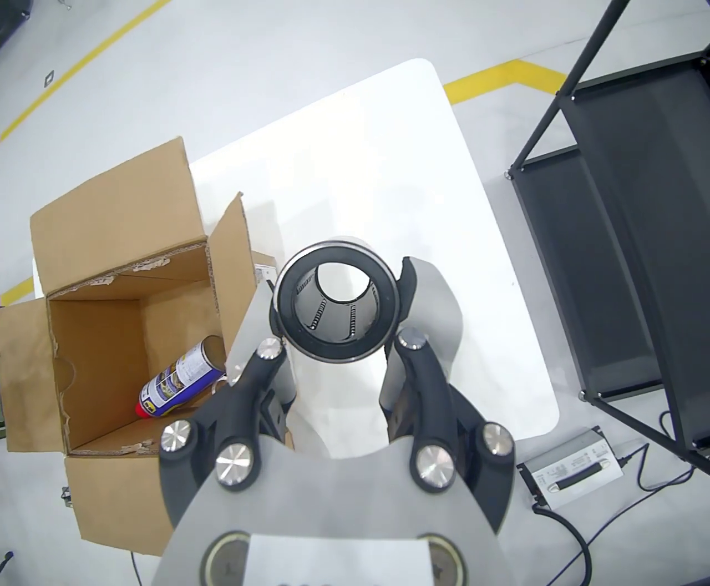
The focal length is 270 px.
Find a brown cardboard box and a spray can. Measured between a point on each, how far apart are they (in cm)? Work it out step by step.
Brown cardboard box: at (134, 279), depth ≈ 37.8 cm
Spray can: at (201, 365), depth ≈ 39.7 cm
Difference across the image ≈ 15.6 cm
Depth difference = 39.7 - 37.8 = 1.9 cm
Total distance = √(difference across the image² + depth difference²) = √(15.6² + 1.9²) = 15.7 cm
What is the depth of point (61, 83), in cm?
171.9
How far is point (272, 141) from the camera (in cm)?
46.6
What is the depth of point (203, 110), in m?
1.332
